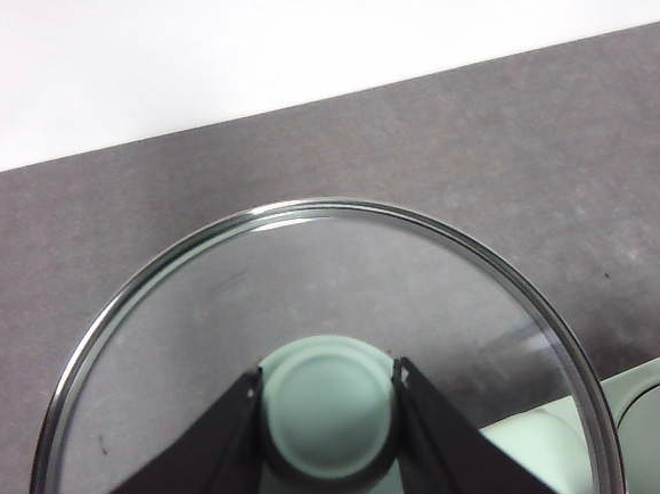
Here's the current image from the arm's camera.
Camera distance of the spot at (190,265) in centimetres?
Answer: 16.6 centimetres.
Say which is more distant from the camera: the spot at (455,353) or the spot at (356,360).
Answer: The spot at (455,353).
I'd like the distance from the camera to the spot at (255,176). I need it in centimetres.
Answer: 51.6 centimetres.
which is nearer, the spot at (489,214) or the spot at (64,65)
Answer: The spot at (64,65).
